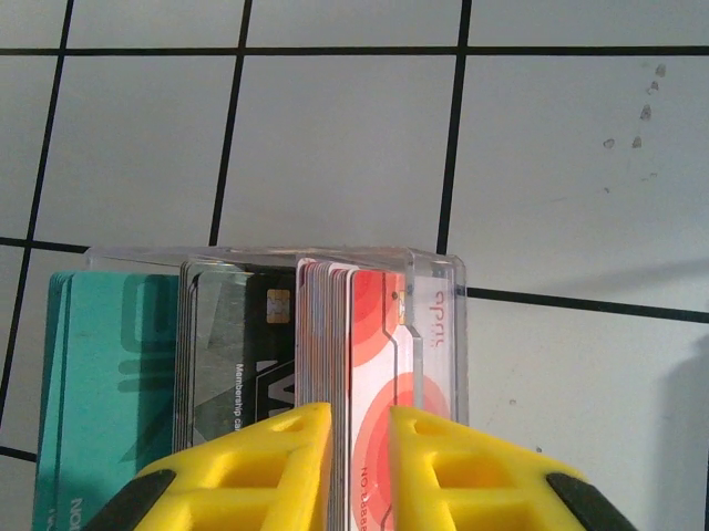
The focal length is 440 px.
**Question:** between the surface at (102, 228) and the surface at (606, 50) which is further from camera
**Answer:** surface at (102, 228)

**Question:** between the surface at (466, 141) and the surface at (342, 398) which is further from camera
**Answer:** surface at (466, 141)

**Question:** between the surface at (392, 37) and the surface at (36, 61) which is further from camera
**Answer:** surface at (36, 61)

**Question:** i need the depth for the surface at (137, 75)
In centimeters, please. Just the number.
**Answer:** 21.2

